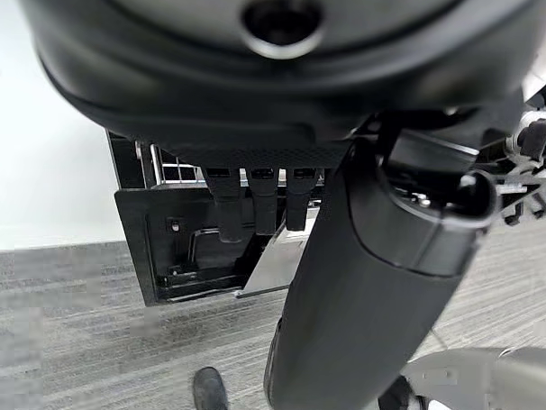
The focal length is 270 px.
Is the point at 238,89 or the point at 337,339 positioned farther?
the point at 337,339

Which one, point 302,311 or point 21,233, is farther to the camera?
point 21,233

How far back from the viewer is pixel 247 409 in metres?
0.60

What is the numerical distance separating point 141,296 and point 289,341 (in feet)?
2.25

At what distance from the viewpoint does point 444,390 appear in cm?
31.9

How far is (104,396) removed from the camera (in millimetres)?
550

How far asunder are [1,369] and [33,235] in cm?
27.9

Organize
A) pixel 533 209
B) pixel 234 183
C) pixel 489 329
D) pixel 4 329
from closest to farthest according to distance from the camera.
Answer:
pixel 234 183 → pixel 4 329 → pixel 489 329 → pixel 533 209

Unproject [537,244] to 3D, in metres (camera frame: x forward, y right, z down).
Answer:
(1.215, 1.240, 0.186)

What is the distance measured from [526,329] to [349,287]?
133.4 cm

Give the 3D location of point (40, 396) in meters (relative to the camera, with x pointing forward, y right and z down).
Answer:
(0.524, -0.446, 0.366)

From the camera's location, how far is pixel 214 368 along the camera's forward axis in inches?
24.65

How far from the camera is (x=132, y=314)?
2.095 feet

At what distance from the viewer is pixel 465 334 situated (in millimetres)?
857

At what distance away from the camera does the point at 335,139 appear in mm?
64

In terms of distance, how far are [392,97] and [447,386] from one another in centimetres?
40.5

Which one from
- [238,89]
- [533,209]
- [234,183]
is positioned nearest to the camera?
[238,89]

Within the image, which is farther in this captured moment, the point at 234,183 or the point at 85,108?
the point at 234,183

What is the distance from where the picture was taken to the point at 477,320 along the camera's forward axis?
2.948ft

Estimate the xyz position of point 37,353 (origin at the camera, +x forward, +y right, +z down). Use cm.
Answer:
(55.7, -47.2, 29.9)

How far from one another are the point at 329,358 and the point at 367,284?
0.100ft

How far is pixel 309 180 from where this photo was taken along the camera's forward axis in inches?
4.97

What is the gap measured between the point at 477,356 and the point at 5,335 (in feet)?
2.68
